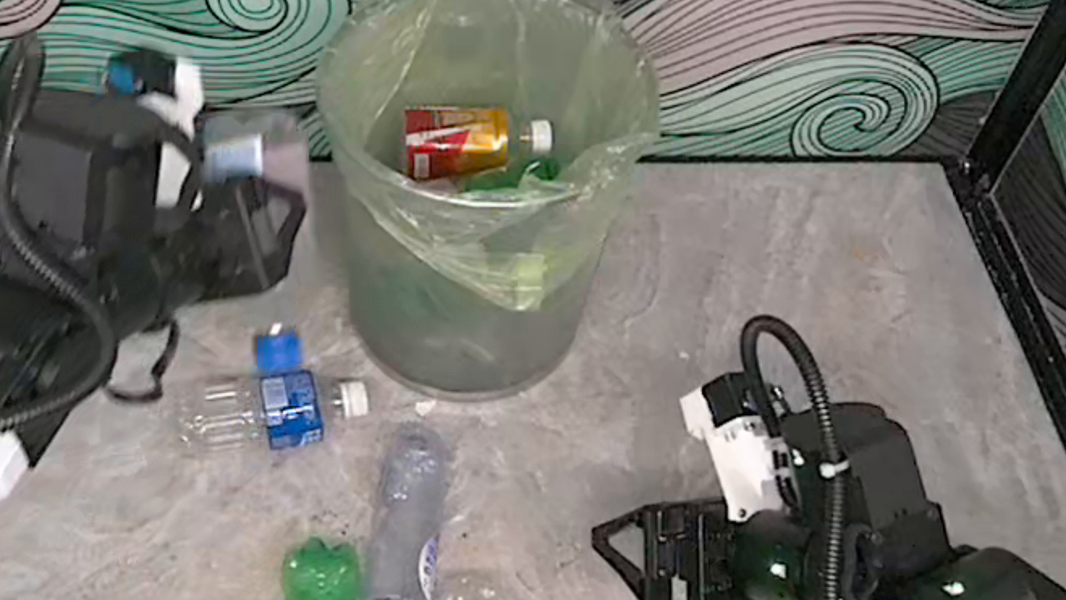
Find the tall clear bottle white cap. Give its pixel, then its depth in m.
(421, 479), 0.983 m
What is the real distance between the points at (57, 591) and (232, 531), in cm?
14.5
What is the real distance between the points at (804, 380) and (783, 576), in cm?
13.6
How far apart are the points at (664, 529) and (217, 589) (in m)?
0.381
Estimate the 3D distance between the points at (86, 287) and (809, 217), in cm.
86.5
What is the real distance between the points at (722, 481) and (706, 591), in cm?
6.9
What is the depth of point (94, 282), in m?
0.544
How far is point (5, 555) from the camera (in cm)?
94.9
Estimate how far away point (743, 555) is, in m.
0.721
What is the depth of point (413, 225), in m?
0.846
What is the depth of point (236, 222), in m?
0.642
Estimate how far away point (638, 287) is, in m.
1.132
